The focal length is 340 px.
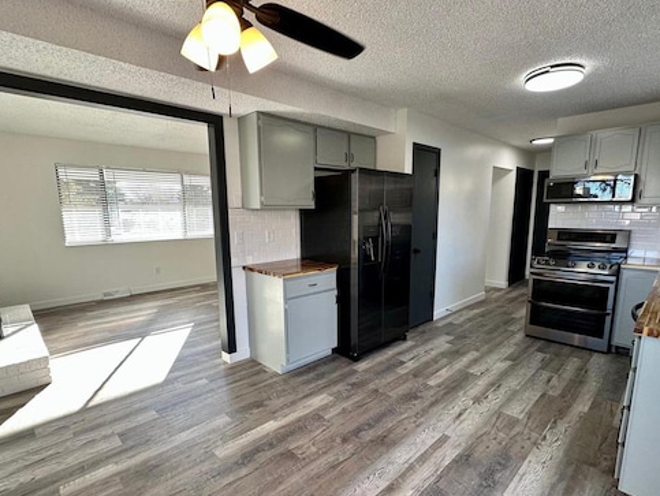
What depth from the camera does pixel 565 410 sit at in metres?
2.33

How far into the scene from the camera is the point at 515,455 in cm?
190

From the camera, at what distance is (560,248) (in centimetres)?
384

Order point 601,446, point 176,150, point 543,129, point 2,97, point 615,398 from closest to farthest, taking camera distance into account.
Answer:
point 601,446
point 615,398
point 2,97
point 543,129
point 176,150

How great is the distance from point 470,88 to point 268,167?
6.31 ft

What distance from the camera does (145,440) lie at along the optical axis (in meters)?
2.17

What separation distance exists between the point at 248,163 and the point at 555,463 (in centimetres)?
311

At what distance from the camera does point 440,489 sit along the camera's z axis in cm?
169

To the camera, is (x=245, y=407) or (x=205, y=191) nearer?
(x=245, y=407)

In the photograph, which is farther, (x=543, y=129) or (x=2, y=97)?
(x=543, y=129)

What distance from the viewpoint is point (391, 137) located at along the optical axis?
12.8 ft

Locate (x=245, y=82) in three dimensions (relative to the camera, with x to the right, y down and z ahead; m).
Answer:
(-0.59, -1.17, 2.55)

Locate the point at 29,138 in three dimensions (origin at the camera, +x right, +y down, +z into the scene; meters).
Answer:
(-4.07, -1.46, 4.95)

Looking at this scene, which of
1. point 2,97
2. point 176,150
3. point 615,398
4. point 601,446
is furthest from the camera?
point 176,150

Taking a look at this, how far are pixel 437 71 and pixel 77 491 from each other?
357 cm

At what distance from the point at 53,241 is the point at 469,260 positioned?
611 cm

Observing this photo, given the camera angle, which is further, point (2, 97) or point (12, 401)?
point (2, 97)

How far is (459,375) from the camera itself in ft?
9.50

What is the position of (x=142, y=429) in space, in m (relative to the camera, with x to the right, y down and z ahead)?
(-1.26, 1.23, 2.28)

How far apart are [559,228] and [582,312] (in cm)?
106

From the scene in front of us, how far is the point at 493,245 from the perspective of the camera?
6315mm

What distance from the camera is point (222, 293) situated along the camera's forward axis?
10.5 feet

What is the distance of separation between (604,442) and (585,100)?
10.1ft
